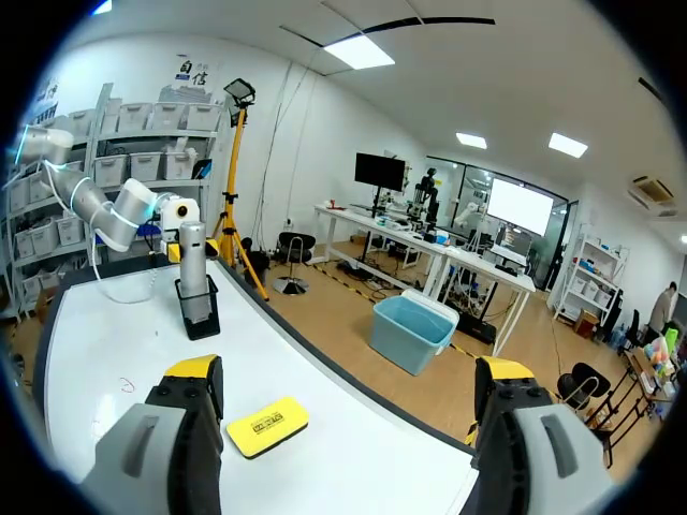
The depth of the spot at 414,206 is 316.3 centimetres.
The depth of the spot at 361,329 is 179.4 centimetres.
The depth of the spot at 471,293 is 264.8 centimetres.
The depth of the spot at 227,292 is 52.3 centimetres.
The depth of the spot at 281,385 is 31.5 centimetres.
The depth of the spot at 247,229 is 256.2 centimetres.
